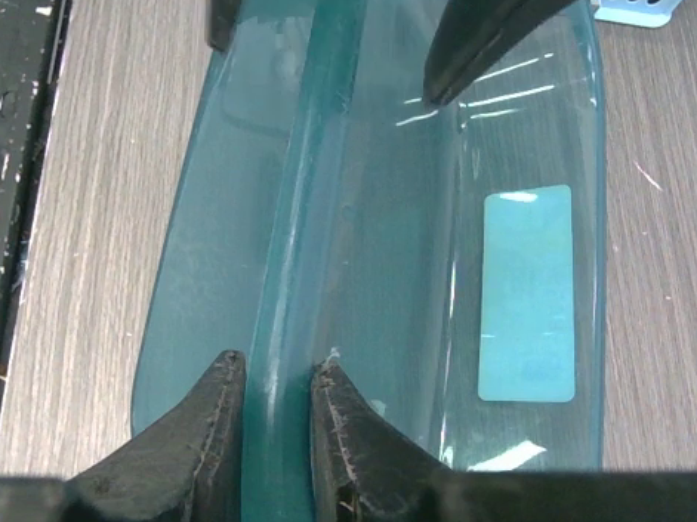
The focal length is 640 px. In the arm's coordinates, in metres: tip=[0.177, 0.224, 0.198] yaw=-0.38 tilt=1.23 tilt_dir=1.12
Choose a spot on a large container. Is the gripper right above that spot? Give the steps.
Large container: pixel (310, 259)
Going straight down, the gripper lands at: (278, 373)
Gap right in the picture ≈ 0.003 m
Gap up in the picture ≈ 0.019 m
Picture right, in the arm's axes = (cos(yaw), sin(yaw)) = (cos(-0.38), sin(-0.38)) = (0.929, -0.371)
Picture up, in the arm's axes = (-sin(yaw), cos(yaw)) = (0.371, 0.929)
Move = gap right × picture right + gap up × picture up = 0.003 × (0.929, -0.371) + 0.019 × (0.371, 0.929) = (0.010, 0.017) m
New position = tip + move = (0.177, 0.224) + (0.010, 0.017) = (0.187, 0.241) m
Distance to move = √(0.010² + 0.017²) = 0.01972 m
Lined up (within 0.02 m)? 0.01972 < 0.02, so yes
